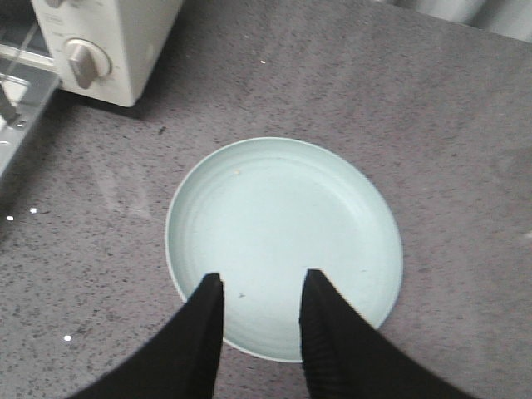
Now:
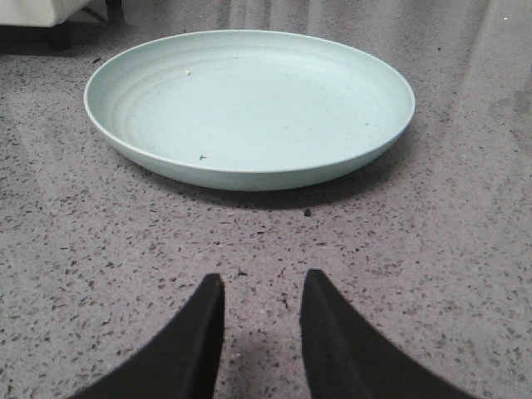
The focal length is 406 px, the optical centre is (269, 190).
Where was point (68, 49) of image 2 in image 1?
[136, 104]
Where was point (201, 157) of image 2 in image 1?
[240, 295]
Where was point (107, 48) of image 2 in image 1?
[170, 107]
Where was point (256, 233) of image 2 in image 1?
[268, 380]
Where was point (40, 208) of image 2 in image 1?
[133, 333]
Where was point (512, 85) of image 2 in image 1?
[494, 224]
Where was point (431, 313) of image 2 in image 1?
out of view
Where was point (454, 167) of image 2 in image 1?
[412, 329]
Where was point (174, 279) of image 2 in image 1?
out of view
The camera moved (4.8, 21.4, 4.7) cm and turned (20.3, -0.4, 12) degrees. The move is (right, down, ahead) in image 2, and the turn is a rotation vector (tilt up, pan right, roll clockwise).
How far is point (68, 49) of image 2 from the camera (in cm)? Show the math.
Same point in image 1: (136, 104)
Lens distortion: small
Without the rotation = (136, 104) rotated by (-20.3, 0.4, -12) degrees = (139, 278)
Shift in y = 278 - 49 = 229 px
Pixels from centre = 278 - 190 = 88 px
Depth = (focal length * move down - pixels from centre * move ahead) / shift = (406 * 21.4 - 88 * 4.7) / 229 = (8688.4 - 413.6) / 229 = 8274.8 / 229 = 36.1 cm
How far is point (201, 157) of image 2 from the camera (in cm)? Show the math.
Same point in image 1: (240, 295)
Lens distortion: small
Without the rotation = (240, 295) rotated by (-20.3, 0.4, -12) degrees = (281, 475)
Shift in y = 475 - 157 = 318 px
Pixels from centre = 475 - 190 = 285 px
Depth = (focal length * move down - pixels from centre * move ahead) / shift = (406 * 21.4 - 285 * 4.7) / 318 = (8688.4 - 1339.5) / 318 = 7348.9 / 318 = 23.1 cm
